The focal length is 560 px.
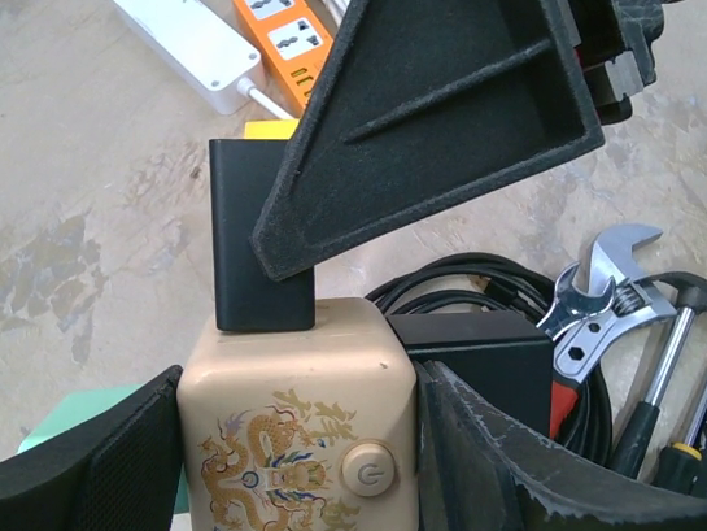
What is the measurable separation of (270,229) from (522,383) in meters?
0.082

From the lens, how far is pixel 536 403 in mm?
157

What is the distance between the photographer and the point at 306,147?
12.7cm

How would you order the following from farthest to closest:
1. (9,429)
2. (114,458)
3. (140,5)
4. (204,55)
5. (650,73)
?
(140,5) > (204,55) > (9,429) > (650,73) > (114,458)

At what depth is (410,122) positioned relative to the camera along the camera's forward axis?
12.8cm

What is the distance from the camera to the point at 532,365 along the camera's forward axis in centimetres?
15.5

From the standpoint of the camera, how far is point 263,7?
0.444 m

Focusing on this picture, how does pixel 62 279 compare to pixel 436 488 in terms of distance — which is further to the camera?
pixel 62 279

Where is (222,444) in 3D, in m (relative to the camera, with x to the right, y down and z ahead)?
(-0.030, 0.041, 0.125)

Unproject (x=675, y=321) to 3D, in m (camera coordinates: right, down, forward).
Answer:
(0.192, 0.033, 0.335)

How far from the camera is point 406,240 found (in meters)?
0.387

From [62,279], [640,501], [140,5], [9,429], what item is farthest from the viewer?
[140,5]

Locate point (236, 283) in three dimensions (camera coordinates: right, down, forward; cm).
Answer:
(-2.9, 0.5, 13.9)

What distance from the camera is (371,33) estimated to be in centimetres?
12.4

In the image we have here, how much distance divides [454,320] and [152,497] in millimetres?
97

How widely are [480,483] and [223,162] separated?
0.089 meters

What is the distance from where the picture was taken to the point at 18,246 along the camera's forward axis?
15.97 inches

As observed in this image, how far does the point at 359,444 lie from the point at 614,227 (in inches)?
11.80

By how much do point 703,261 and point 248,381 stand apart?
351 millimetres

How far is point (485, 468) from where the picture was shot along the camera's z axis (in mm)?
91

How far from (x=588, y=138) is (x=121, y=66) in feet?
1.493

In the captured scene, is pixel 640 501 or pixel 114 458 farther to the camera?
pixel 114 458

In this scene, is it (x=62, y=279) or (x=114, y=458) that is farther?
(x=62, y=279)
